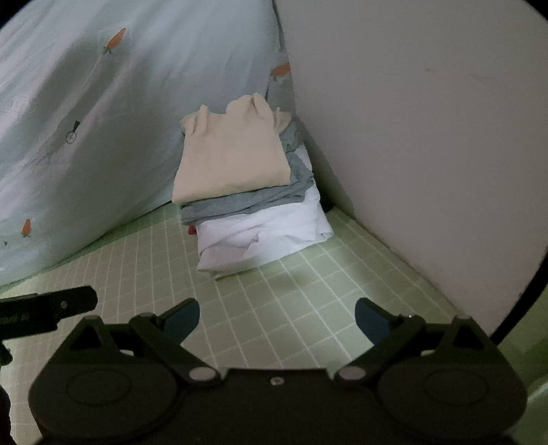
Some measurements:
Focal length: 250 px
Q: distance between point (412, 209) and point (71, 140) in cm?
about 64.7 cm
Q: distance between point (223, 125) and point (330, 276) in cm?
about 34.7 cm
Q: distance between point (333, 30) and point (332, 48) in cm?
about 3.3 cm
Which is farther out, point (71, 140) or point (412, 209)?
point (71, 140)
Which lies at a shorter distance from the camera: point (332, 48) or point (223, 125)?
point (332, 48)
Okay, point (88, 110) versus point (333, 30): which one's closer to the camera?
point (333, 30)
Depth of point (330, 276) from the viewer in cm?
about 34.3 cm
